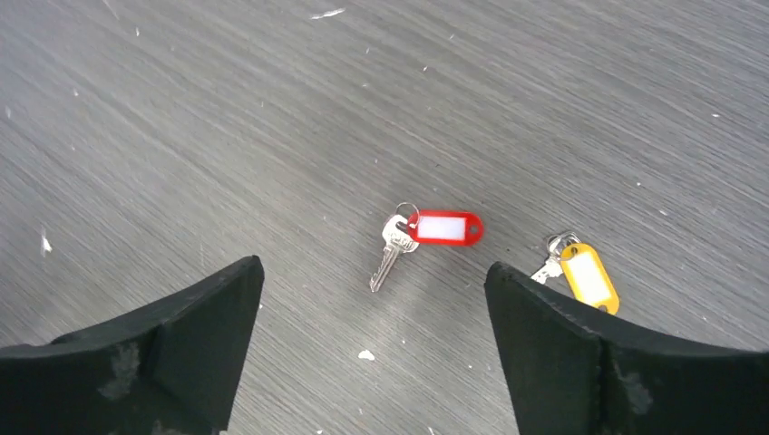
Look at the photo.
Distance of the yellow tag located at [594, 290] from the lens?

23.3 centimeters

What gripper opening do I need for the red tag located at [439, 227]?

2.2 centimeters

How long is it, the red tag located at [439, 227]?

4.8 centimeters

